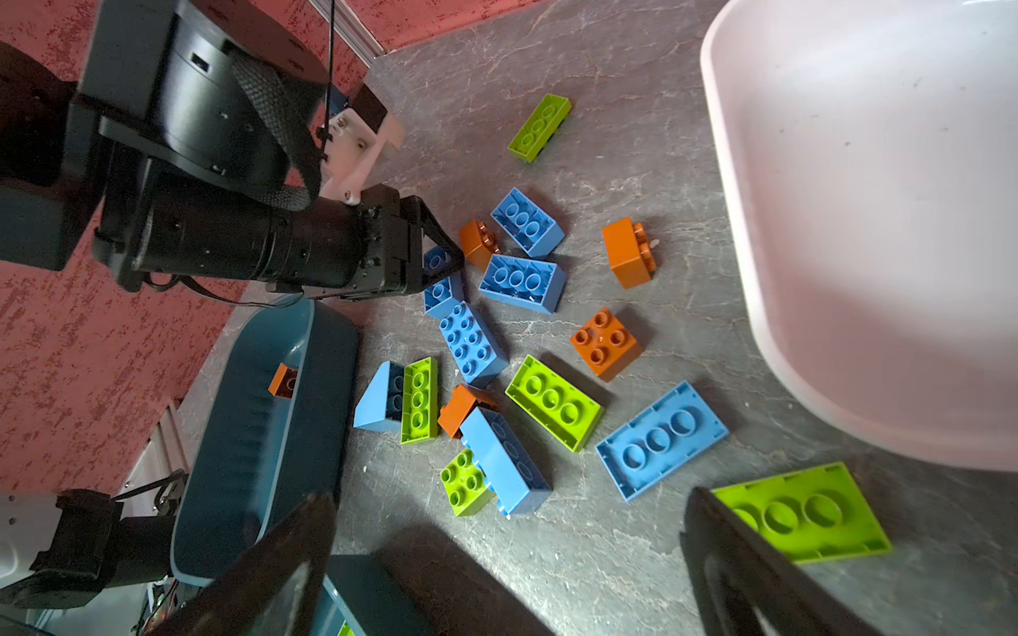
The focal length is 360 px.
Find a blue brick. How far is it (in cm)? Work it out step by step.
Position in the image: (676, 427)
Edges: (610, 474), (708, 406)
Apparent size = sqrt((708 - 610)^2 + (474 - 406)^2) = 119 px
True size ≈ 6.5 cm
Distance from the camera = focal length * true size / apparent size = 360 * 6.5 / 119 = 19.7 cm
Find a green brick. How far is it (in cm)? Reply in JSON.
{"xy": [807, 511], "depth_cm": 15.7}
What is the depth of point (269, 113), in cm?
14.9
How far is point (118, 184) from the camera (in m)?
0.16
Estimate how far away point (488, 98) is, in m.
0.43
